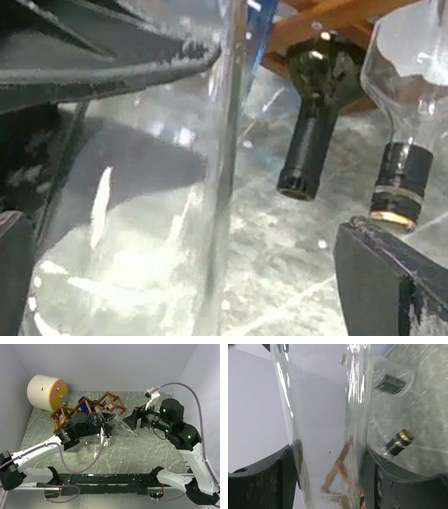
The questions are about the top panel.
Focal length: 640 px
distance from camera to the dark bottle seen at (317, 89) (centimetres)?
48 centimetres
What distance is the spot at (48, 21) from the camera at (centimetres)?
22 centimetres
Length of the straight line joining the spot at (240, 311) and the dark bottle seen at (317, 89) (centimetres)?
19 centimetres
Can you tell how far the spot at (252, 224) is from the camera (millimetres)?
551 millimetres
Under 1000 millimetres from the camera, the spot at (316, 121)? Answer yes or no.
yes
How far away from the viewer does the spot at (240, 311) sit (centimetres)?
53 centimetres
